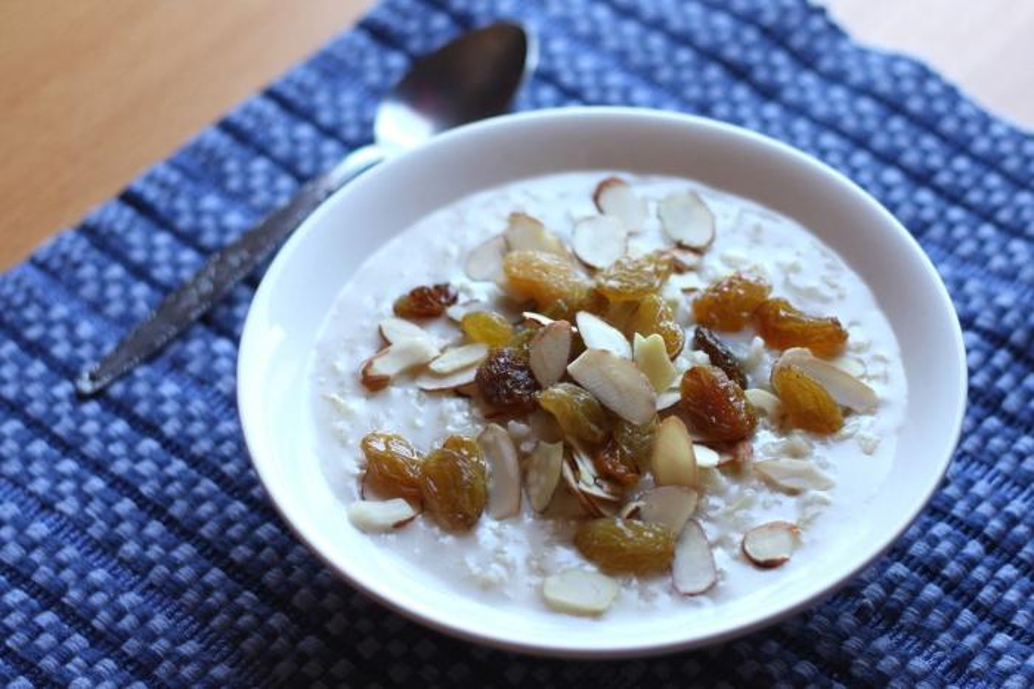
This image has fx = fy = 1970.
Side to side, the width of the golden raisin located at (625, 544) is about 0.9cm.
Side to side, the width of the milk rice pudding located at (607, 394) is about 11.0cm.
Depth-wise, of the golden raisin located at (625, 544) and the metal spoon located at (395, 129), the nearer is the golden raisin.
At its longest, the golden raisin located at (625, 544) measures roughly 1.7cm.
The distance from the camera to the milk rice pudding located at (607, 394) comes out to 36.0cm.
Taking depth into account, the sliced almond located at (830, 379) and the golden raisin located at (625, 544) are 5.4cm apart.
A ruler laid along the sliced almond located at (830, 379) would read about 2.0cm.
